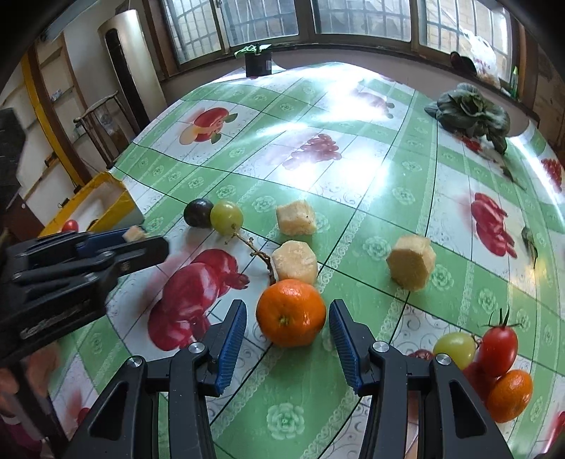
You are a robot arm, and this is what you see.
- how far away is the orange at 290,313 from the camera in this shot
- Approximately 9.9 cm.
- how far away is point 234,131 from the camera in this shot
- Approximately 28.0 cm.
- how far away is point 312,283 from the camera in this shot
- Approximately 12.7 cm.
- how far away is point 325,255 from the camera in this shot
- Approximately 14.9 cm.
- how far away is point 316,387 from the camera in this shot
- Approximately 10.2 cm.
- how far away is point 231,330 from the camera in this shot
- Approximately 9.2 cm.
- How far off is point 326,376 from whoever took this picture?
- Approximately 10.5 cm.
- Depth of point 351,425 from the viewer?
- Approximately 8.5 cm.
